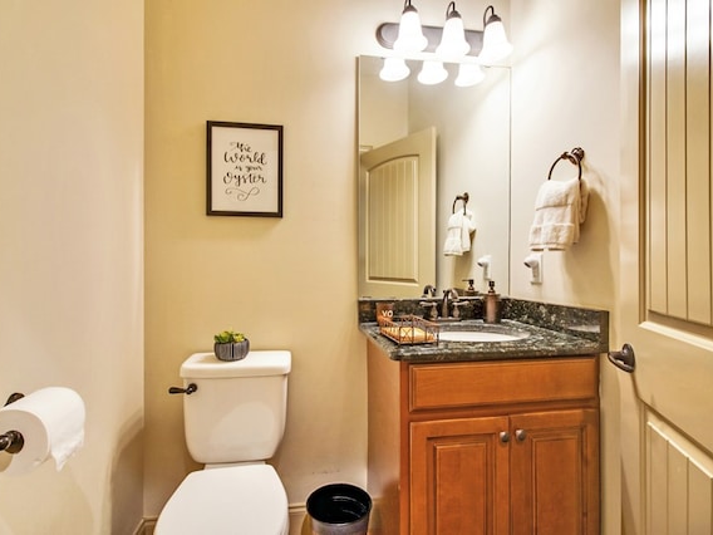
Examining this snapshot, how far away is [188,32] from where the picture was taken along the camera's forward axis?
1.56 metres

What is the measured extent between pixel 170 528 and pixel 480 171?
1.77m

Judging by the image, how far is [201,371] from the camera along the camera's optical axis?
4.51 feet

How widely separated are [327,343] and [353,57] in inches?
50.9

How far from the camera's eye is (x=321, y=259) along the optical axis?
5.45ft

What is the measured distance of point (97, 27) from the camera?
1123mm

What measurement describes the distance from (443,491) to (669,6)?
1342 millimetres

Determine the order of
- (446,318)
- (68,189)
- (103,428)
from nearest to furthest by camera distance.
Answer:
(68,189) < (103,428) < (446,318)

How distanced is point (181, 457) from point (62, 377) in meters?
0.81

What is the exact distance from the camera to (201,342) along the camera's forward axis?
5.20 feet

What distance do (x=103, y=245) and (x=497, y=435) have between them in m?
1.40

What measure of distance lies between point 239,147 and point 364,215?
0.61 meters

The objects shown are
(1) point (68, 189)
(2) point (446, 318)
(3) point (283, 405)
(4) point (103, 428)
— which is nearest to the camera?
(1) point (68, 189)

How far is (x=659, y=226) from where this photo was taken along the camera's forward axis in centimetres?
80

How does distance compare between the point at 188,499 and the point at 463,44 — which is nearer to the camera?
the point at 188,499

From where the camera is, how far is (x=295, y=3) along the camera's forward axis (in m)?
1.63

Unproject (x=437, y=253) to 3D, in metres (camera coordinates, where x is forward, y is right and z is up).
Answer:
(1.76, 0.38, 0.07)

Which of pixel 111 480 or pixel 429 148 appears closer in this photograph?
pixel 111 480

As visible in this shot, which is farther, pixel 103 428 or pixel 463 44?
pixel 463 44

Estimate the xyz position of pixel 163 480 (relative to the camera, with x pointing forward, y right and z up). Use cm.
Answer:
(156, -81, -90)

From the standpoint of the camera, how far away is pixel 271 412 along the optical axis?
56.1 inches

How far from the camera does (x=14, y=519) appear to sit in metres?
0.78

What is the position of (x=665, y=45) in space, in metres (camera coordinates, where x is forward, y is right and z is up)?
(0.78, 0.64, 0.46)
